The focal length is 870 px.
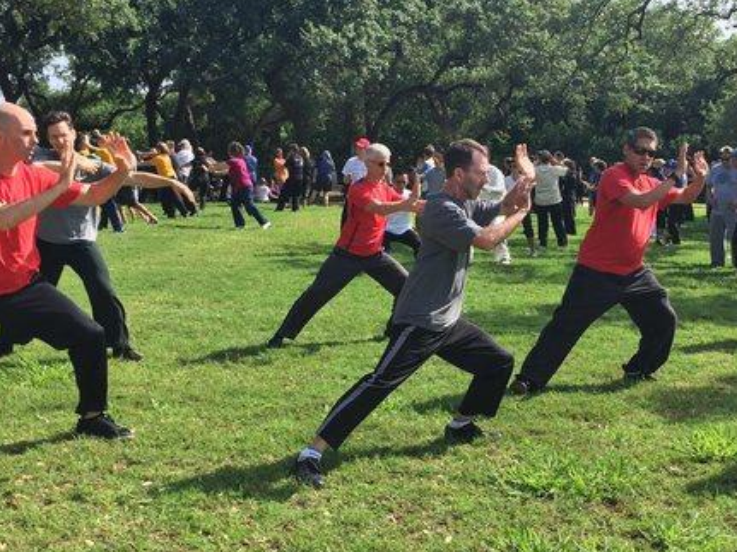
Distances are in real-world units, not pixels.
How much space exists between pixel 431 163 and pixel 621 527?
1007cm

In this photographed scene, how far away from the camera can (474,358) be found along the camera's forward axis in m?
5.33

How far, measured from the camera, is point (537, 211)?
15721 mm

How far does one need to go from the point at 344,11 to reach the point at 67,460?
26396 millimetres

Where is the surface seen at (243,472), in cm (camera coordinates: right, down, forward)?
(-73, 115, 508)

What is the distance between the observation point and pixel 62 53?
3295cm

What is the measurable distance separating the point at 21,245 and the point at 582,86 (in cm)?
3600

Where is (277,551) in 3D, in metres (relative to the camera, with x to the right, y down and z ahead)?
(-0.44, 1.32, 4.19)

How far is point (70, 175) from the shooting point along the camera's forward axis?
4591 mm

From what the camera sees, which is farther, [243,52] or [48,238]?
[243,52]

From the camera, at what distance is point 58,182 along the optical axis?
467cm

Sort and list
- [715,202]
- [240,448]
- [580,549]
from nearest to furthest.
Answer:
1. [580,549]
2. [240,448]
3. [715,202]

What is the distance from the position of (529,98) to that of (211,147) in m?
14.5

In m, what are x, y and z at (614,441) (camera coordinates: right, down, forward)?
(1.59, 1.07, 5.72)

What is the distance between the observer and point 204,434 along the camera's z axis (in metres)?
5.68

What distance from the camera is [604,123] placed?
1758 inches

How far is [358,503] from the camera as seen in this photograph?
4718 mm

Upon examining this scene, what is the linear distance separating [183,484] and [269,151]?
3784 centimetres

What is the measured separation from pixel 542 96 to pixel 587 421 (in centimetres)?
3274

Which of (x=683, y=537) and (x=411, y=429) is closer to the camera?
(x=683, y=537)

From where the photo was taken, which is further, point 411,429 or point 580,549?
point 411,429

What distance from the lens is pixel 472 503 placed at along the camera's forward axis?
15.5 ft

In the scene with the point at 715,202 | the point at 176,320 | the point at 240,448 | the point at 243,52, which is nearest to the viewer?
the point at 240,448
